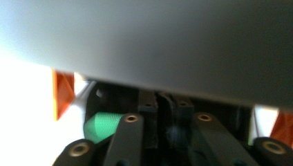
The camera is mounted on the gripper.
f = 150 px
the orange corner bracket at pixel x=63, y=93 depth (from camera): 7.4 inches.
pixel x=31, y=103 depth from viewpoint: 8.6 inches.
camera range to pixel x=72, y=134: 6.9 inches.
camera range to pixel x=59, y=99: 7.2 inches.
pixel x=56, y=123 depth estimate: 7.3 inches.
pixel x=59, y=97 depth: 7.2 inches.
